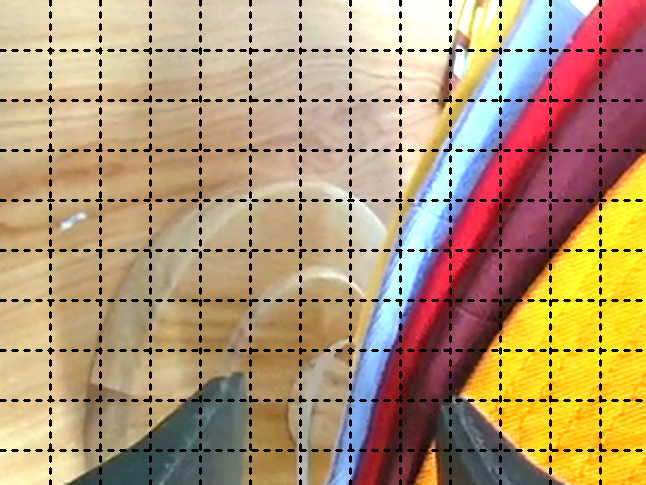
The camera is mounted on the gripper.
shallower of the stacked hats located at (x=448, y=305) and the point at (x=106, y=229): stacked hats located at (x=448, y=305)
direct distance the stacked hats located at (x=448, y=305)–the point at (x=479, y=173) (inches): 1.0
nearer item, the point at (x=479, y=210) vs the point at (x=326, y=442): point at (x=479, y=210)
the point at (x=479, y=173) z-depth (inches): 6.0
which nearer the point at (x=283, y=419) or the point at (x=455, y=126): point at (x=455, y=126)
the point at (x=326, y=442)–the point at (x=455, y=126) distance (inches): 6.4
